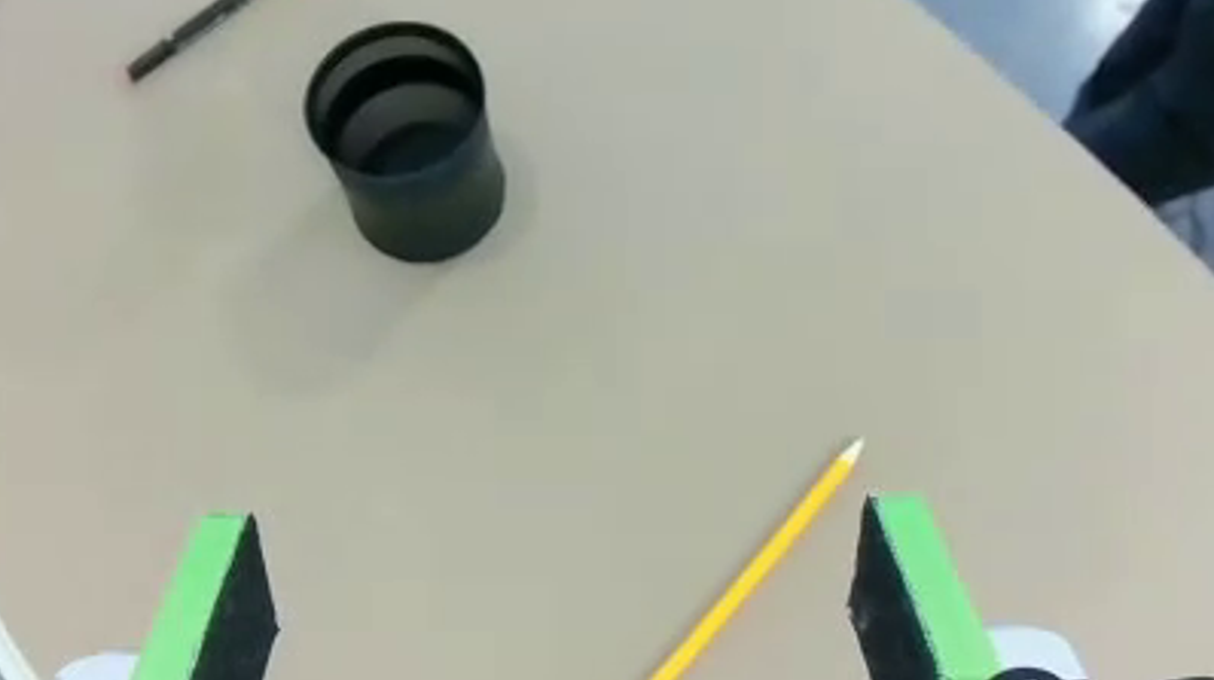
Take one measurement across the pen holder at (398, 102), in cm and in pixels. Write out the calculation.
Real size ≈ 11.9 cm
Opposite edges: (360, 32), (468, 247)
Size in the image = √((468 - 360)² + (247 - 32)²) = 241 px
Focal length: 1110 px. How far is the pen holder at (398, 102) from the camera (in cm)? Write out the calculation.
Depth = focal length × real size / size in the image = 1110 × 11.9 / 241 = 54.8 cm
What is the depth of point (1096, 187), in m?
0.557
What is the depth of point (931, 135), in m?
0.576
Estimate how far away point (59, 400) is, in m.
0.543
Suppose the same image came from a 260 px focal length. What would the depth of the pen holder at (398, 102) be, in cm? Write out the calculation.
Depth = focal length × real size / size in the image = 260 × 11.9 / 241 = 12.8 cm
